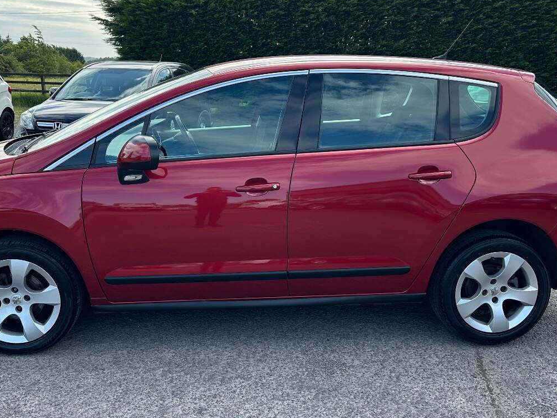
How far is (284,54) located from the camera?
17329 millimetres

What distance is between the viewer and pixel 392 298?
12.3ft

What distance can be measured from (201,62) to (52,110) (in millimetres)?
8926

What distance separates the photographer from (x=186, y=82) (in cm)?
368

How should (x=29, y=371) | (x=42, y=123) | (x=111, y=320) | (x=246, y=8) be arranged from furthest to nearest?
(x=246, y=8) > (x=42, y=123) > (x=111, y=320) > (x=29, y=371)

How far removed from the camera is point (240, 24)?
53.9 ft

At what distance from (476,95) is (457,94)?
0.12 meters

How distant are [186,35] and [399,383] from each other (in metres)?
14.7

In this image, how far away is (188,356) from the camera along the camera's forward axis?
358 centimetres

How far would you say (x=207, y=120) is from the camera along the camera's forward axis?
356 cm

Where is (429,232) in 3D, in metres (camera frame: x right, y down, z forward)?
(0.85, 0.13, 3.59)

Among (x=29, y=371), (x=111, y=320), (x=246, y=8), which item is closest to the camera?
(x=29, y=371)

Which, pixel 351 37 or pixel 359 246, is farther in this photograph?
pixel 351 37

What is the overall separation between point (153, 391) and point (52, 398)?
0.50 meters

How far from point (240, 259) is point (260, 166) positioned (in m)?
0.53

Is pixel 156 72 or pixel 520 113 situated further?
pixel 156 72

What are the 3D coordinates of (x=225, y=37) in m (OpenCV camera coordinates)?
(-1.42, -4.58, 16.53)

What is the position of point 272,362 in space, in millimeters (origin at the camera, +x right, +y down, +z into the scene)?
(-36, 862, 3526)

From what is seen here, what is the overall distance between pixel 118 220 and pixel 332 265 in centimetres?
124

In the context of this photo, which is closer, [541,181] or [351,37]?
[541,181]

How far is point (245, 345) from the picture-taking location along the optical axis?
3.74 meters

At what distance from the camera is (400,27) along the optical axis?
1633 centimetres

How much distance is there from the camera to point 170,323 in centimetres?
403
